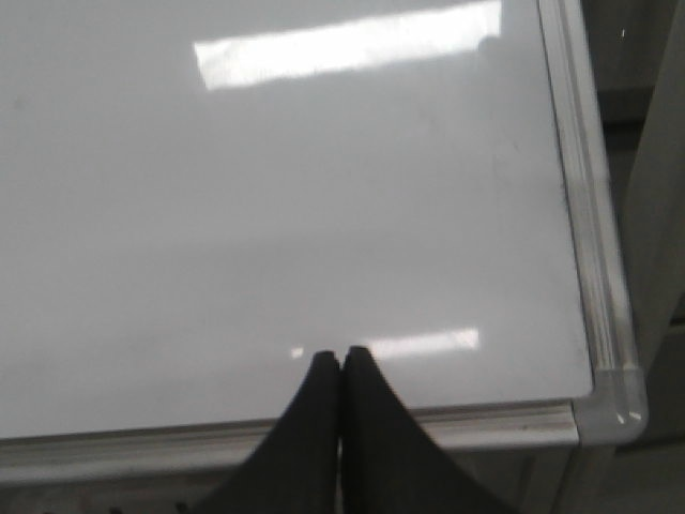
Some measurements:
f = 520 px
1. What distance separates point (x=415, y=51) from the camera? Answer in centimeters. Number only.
24.7
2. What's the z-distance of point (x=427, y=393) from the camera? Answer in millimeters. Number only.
220
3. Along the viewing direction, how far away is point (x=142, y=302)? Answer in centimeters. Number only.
22.6
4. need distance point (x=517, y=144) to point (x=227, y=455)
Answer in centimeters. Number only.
18.4
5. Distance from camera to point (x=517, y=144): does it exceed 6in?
Yes
